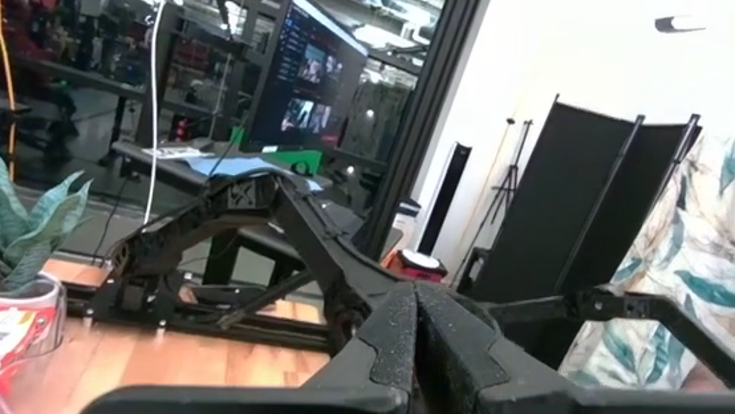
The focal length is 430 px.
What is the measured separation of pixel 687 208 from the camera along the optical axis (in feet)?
7.160

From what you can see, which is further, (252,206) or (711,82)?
(711,82)

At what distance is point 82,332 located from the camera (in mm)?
645

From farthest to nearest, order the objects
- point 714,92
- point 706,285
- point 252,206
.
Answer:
point 714,92
point 706,285
point 252,206

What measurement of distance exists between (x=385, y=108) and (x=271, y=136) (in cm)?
283.3

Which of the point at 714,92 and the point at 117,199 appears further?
the point at 117,199

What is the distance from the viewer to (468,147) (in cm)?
324.5

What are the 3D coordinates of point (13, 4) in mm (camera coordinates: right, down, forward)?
(-2393, -1367, 2949)

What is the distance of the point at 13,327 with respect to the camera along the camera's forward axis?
0.498m

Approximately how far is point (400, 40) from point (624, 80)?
171.9cm

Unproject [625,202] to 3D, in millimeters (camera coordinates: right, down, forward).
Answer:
(1578, -27, 2602)

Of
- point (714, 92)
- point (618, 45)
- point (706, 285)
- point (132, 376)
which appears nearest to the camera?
point (132, 376)

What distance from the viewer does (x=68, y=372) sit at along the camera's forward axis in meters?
0.565

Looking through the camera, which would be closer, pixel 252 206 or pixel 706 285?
pixel 252 206

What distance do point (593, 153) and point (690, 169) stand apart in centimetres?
71.9

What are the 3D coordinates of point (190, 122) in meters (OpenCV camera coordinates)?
(-1.362, -0.646, 3.327)

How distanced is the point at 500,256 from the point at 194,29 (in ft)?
9.092

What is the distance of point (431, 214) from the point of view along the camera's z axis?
3376mm

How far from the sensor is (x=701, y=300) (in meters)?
2.015

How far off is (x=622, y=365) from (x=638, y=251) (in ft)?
2.024

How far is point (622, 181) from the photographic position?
2697 mm

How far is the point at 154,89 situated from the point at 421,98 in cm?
72.4

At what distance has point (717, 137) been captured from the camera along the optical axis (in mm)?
2160
